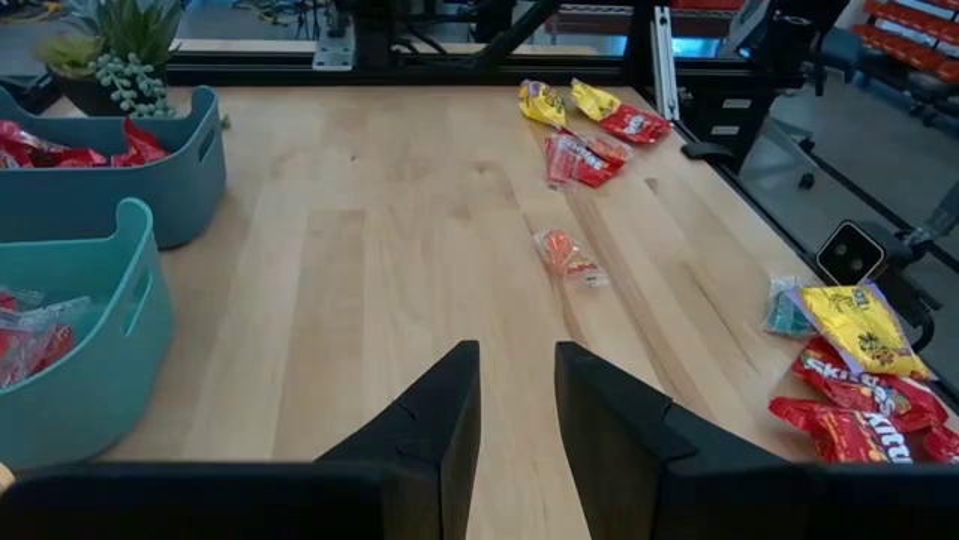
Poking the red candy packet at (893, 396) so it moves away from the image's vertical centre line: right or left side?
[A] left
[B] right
A
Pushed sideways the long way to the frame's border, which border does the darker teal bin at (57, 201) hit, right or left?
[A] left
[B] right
B
